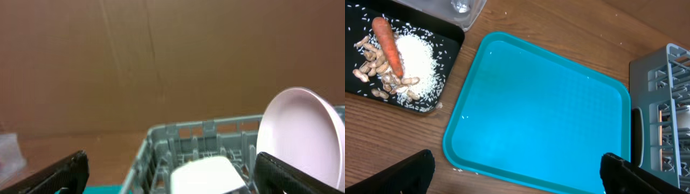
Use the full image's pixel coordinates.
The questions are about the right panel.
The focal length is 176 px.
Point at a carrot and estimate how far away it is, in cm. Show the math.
Location: (386, 45)
Edge pixels: (377, 17), (402, 76)
Size in the image = √((402 − 377)² + (76 − 17)²) = 64 px
Actual size ≈ 11.9 cm
Depth = focal length × actual size / size in the image = 176 × 11.9 / 64 = 32.7 cm
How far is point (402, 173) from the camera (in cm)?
7.0
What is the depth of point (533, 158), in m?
0.355
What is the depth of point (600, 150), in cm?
40.6
